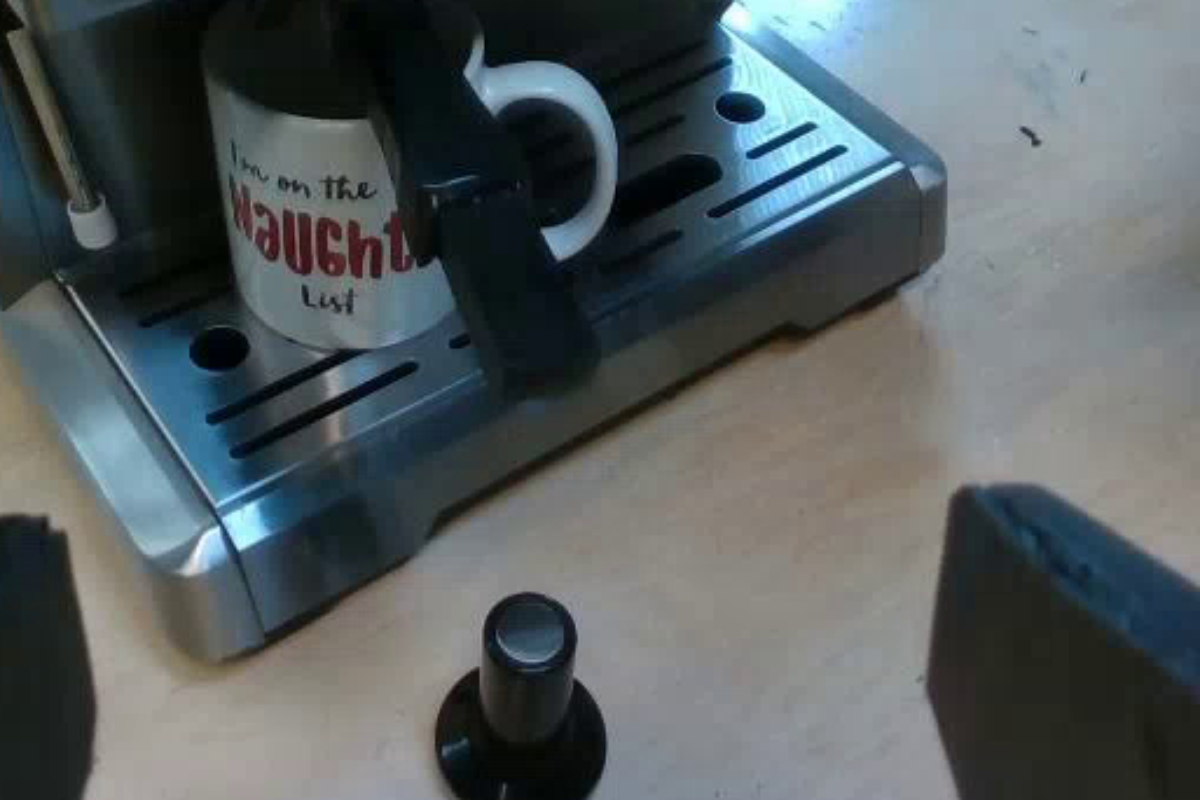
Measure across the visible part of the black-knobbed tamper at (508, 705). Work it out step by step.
Actual span ≈ 4.5 cm
Edges: (443, 705), (595, 705)
Span in the image = 595 - 443 = 152 px
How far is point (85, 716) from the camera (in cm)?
12.1
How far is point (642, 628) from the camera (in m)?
0.446
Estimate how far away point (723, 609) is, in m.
0.452
